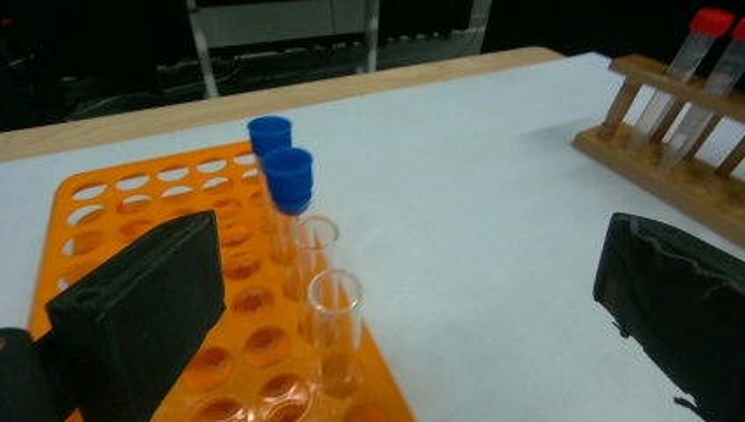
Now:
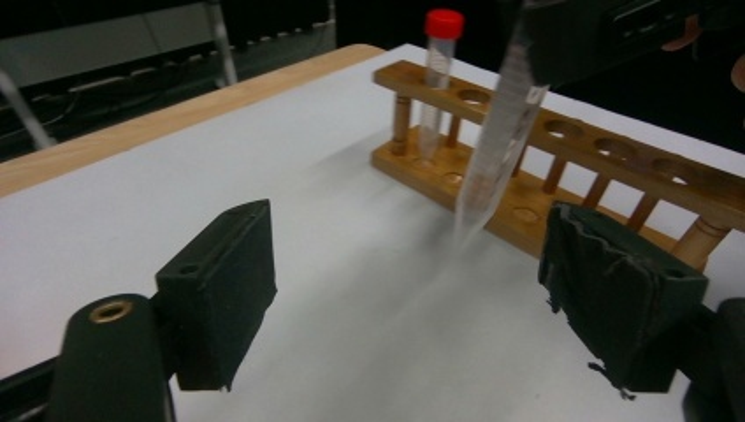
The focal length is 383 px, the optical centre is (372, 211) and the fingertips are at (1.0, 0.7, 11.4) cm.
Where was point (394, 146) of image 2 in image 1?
[602, 131]
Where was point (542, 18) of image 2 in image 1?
out of view
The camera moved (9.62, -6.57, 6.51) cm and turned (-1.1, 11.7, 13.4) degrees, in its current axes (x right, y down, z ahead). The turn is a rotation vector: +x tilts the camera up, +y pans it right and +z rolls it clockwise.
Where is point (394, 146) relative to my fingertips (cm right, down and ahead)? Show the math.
Match in image 1: (602, 131)
Lens distortion: small
Corrected for the turn = (602, 131) rotated by (1.1, -11.7, -13.4) degrees = (485, 92)
Disparity in x = 485 - 394 = 91 px
Pixels from centre = 485 - 372 = 113 px
Depth = (focal length * move right - pixels from centre * move ahead) / disparity = (383 * 9.62 - 113 * 6.51) / 91 = (3684.46 - 735.63) / 91 = 2948.83 / 91 = 32.4 cm
Right of the camera = (x - centre x) * depth / focal length = (394 - 372) * 32.4 / 383 = 1.9 cm
Down from the camera = (y - centre y) * depth / focal length = (146 - 211) * 32.4 / 383 = -5.5 cm
From the fingertips = (right, down, depth) - fingertips = (1.9, -5.5, 32.4) - (1.0, 0.7, 11.4) = (0.9, -6.2, 21.0) cm
If I closed now, would that point be between the fingertips? no
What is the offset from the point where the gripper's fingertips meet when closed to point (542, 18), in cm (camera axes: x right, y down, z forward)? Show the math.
Match in image 1: out of view, so can't triangulate
Estimated depth ~ 9.9 cm
Right of the camera = (x - centre x) * depth / focal length = (542 - 372) * 9.9 / 383 = 4.4 cm
Down from the camera = (y - centre y) * depth / focal length = (18 - 211) * 9.9 / 383 = -5.0 cm
From the fingertips = (right, down, depth) - fingertips = (4.4, -5.0, 9.9) - (1.0, 0.7, 11.4) = (3.4, -5.7, -1.5) cm
If I closed now, would that point be between the fingertips? no
